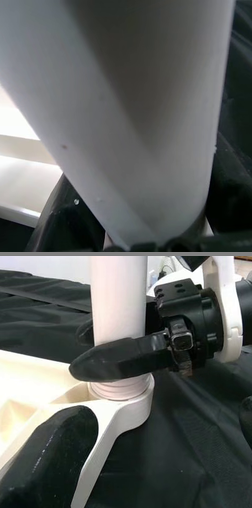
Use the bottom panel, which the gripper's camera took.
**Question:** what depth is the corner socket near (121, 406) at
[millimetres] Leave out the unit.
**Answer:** 191

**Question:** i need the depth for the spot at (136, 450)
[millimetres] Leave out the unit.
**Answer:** 191

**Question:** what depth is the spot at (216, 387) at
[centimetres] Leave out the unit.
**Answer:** 25.2

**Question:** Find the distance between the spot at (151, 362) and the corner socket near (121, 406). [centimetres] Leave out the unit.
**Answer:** 4.8

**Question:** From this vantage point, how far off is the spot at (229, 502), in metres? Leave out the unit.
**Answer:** 0.163

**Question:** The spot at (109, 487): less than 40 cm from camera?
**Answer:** yes

